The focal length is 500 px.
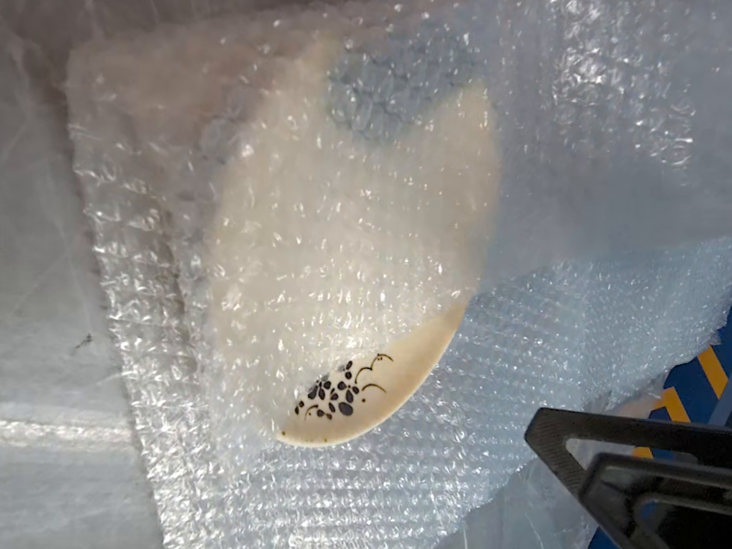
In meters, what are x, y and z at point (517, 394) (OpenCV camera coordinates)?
(0.104, 0.082, 0.375)

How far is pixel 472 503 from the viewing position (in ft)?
1.244

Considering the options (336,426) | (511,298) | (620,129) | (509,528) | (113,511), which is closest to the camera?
(113,511)

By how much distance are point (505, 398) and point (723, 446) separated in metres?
0.152

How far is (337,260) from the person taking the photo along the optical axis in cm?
17.8

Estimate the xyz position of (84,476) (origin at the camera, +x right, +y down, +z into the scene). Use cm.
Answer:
(-9.2, 6.2, 14.7)

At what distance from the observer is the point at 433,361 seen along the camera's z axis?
24.8cm

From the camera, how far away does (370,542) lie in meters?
0.286

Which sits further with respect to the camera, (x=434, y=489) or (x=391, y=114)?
(x=434, y=489)

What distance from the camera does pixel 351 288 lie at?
18.8 centimetres

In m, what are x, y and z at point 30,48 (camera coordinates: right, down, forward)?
(-0.080, -0.051, 0.113)

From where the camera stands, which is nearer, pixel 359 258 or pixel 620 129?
pixel 359 258

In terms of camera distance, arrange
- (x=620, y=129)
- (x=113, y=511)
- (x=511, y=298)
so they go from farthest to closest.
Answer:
(x=511, y=298), (x=620, y=129), (x=113, y=511)

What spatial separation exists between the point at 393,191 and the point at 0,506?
161 mm

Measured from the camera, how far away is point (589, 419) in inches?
8.45

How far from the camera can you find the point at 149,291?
5.86 inches

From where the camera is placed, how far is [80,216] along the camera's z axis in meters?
0.129

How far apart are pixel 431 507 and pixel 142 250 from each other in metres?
0.265

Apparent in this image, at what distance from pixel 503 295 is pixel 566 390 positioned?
17.0 centimetres

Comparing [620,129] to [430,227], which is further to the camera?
[620,129]

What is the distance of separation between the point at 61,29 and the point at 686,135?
0.286m

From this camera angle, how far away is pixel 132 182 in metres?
0.137
